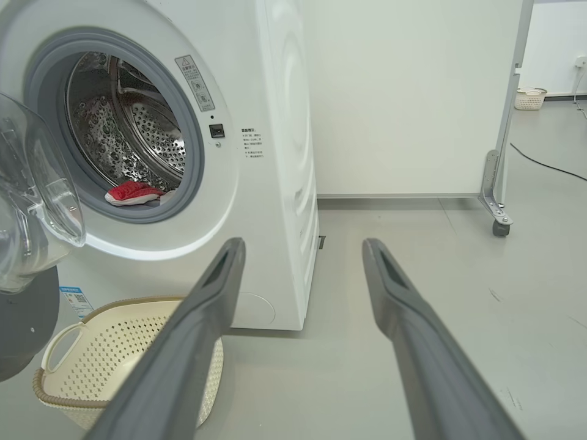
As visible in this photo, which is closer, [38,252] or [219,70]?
[38,252]

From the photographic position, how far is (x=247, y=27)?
0.385 m

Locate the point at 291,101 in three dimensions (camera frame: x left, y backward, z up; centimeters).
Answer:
(0.4, -55.6, 21.2)

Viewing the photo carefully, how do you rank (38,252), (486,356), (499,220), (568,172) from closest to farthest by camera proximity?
(38,252)
(486,356)
(499,220)
(568,172)

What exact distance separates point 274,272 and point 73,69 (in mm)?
499

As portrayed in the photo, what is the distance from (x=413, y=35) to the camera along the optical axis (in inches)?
32.82

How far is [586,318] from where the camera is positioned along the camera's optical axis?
0.600 m

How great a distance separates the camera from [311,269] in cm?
79.6

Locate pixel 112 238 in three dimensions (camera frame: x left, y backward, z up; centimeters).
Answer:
(36.5, -59.9, -3.7)

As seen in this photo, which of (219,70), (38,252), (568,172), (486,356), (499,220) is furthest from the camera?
(568,172)

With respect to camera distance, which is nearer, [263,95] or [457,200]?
[263,95]

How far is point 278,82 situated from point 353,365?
0.515m

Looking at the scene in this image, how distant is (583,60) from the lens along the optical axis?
2303 mm

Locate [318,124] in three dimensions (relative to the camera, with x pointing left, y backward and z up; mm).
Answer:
(-77, -980, 303)

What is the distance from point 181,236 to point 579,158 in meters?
1.767

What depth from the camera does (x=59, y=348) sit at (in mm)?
490

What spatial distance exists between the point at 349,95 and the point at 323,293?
1.937ft

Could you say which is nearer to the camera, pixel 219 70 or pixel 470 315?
pixel 219 70

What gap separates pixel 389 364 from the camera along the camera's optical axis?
0.558 meters

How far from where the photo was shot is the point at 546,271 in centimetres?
74.6

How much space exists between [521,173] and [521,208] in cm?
36.5

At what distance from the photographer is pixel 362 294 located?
741 mm

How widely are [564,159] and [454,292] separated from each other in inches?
47.54
